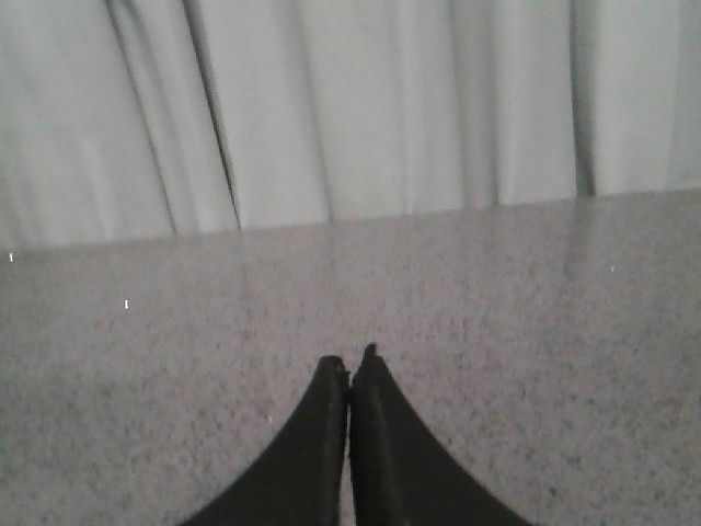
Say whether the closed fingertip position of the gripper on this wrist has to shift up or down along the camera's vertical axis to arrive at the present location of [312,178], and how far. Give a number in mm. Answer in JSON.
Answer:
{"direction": "up", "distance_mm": 103}

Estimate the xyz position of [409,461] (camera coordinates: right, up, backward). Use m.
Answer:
(0.008, -0.031, -0.075)

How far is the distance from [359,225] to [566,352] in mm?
298

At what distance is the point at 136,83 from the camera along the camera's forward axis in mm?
564

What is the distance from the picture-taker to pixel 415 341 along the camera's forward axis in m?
0.37

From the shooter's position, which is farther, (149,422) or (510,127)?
(510,127)

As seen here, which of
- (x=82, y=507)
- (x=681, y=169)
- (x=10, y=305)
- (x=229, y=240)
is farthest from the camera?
(x=681, y=169)

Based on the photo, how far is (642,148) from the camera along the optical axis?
61.2cm

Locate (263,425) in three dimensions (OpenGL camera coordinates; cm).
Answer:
(-4.8, -10.1, -29.7)

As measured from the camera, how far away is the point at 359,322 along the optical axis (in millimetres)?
396

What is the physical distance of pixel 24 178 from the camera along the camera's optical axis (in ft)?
1.92

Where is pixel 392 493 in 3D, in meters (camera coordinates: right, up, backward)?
(0.005, -0.031, -0.067)

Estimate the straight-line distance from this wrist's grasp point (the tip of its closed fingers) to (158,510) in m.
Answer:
0.18

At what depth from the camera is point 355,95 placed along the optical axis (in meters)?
0.58

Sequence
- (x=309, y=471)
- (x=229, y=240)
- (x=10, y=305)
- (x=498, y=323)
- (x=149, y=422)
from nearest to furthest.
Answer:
(x=309, y=471)
(x=149, y=422)
(x=498, y=323)
(x=10, y=305)
(x=229, y=240)

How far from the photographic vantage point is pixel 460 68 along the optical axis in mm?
584

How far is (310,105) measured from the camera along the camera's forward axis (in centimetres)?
58.2

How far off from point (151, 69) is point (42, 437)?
381mm

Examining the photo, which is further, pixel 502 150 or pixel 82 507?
pixel 502 150

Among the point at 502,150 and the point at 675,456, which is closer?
the point at 675,456

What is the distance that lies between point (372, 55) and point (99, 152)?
306 mm

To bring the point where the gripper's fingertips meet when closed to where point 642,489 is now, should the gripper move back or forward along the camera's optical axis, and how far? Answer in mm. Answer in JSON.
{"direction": "forward", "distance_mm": 121}

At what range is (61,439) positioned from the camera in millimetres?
301

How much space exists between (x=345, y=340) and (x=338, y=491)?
1.015ft

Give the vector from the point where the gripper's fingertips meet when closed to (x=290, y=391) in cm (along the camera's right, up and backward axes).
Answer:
(-3.6, -5.7, -20.7)

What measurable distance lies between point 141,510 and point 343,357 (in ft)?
0.48

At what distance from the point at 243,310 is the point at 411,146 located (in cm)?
26.3
